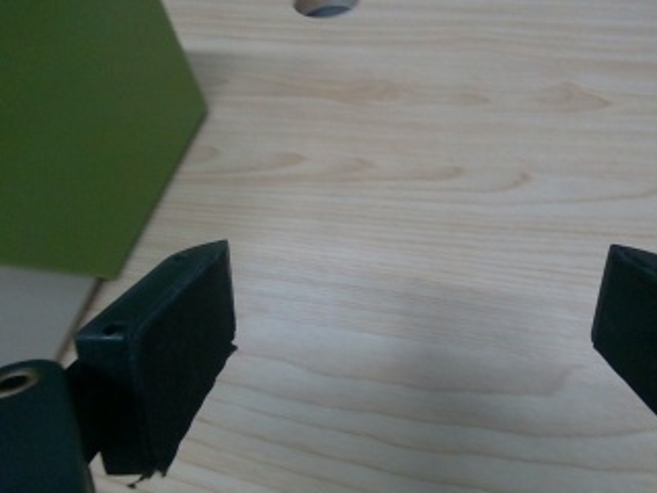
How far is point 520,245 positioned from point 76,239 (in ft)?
0.612

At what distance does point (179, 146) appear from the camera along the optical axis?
0.249 m

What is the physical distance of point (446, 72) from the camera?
271 mm

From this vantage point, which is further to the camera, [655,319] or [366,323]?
[366,323]

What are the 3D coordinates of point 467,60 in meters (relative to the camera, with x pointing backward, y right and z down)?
(-0.275, 0.088, -0.118)

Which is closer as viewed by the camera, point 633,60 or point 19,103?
point 19,103

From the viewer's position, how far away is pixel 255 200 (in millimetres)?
232

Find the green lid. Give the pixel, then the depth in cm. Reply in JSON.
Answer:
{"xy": [46, 134], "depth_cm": 16.9}

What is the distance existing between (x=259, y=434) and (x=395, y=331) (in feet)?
0.210

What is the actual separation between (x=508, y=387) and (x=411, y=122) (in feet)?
0.502

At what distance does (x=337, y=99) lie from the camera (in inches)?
10.60

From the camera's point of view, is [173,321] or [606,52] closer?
[173,321]

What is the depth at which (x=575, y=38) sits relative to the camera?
27.4 centimetres

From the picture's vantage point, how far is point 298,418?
167mm

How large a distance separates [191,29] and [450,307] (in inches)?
11.25

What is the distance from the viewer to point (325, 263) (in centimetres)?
20.4

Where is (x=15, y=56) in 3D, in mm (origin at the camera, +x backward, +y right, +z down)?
(-155, -102, -62)

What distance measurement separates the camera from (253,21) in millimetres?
334
